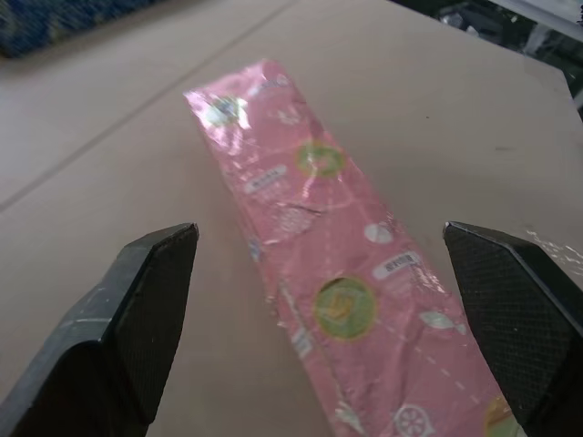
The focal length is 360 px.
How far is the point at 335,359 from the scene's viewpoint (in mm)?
122

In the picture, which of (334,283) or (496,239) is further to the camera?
(334,283)

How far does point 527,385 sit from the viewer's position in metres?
0.066

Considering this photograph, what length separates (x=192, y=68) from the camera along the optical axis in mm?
278

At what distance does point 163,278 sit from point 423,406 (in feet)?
0.303

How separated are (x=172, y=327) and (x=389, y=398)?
0.253ft

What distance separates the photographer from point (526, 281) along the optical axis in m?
0.066

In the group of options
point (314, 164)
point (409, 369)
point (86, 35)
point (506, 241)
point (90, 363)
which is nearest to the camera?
point (90, 363)

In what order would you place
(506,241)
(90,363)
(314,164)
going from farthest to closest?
(314,164) → (506,241) → (90,363)

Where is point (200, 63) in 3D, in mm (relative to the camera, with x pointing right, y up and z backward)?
(-72, 125, -285)

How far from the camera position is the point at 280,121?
7.46 inches

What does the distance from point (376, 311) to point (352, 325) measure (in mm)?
11

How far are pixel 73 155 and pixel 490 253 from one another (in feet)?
0.696

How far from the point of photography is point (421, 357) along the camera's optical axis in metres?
0.123

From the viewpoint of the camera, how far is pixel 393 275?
0.139 metres

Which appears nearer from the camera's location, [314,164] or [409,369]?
[409,369]

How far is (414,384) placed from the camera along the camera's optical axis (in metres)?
0.117

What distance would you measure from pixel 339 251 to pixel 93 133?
16.8 centimetres

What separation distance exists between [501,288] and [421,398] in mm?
61

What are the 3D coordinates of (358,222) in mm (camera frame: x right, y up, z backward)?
(29, -1, -154)

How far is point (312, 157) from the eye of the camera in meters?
0.176

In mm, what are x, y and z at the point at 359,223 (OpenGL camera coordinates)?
(29, -2, -153)

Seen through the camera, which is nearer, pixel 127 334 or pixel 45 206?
pixel 127 334
